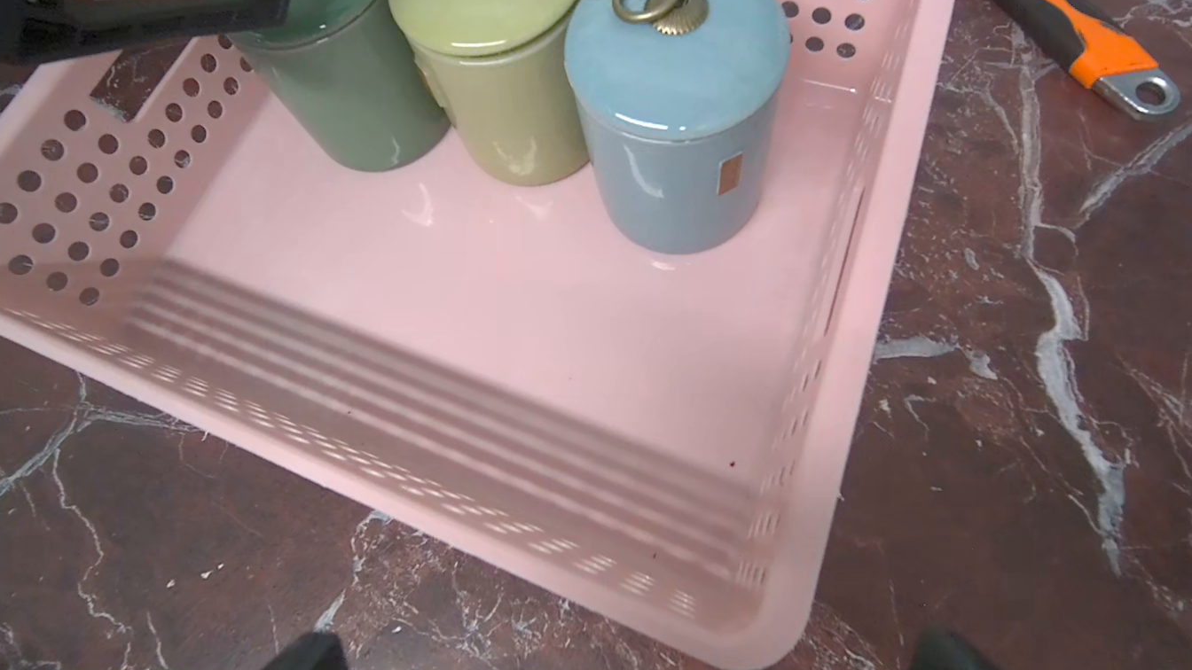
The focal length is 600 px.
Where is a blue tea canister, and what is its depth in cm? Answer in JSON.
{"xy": [677, 32], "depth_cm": 20.2}
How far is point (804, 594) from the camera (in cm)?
15.3
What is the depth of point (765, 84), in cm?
20.4
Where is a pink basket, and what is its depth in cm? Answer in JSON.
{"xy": [588, 405], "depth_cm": 25.9}
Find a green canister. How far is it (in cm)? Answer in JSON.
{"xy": [333, 61], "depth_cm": 24.7}
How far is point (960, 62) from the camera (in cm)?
30.2
